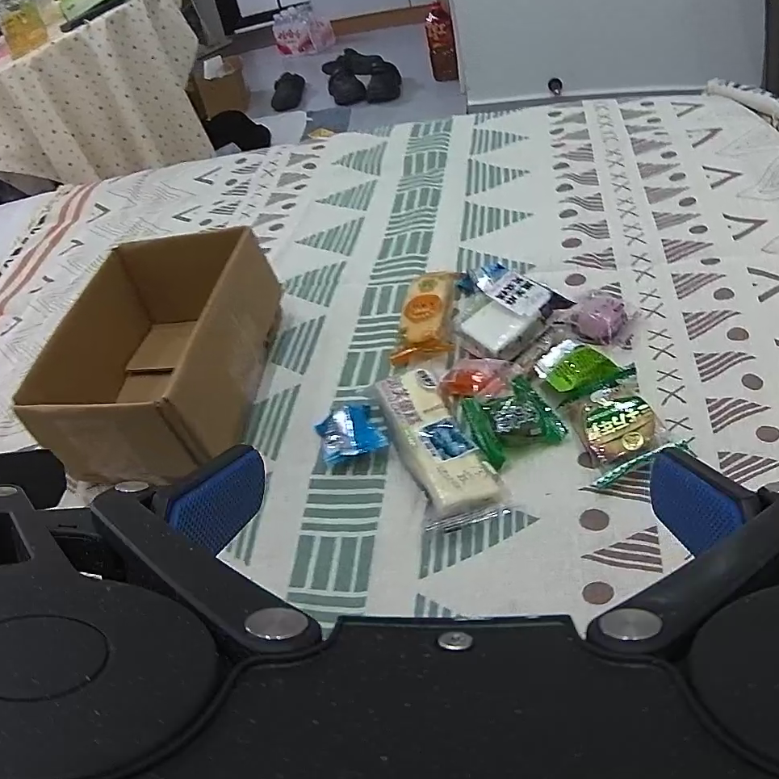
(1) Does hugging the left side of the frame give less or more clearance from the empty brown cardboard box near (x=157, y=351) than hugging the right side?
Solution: less
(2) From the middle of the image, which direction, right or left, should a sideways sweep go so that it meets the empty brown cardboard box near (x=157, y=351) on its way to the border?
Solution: left
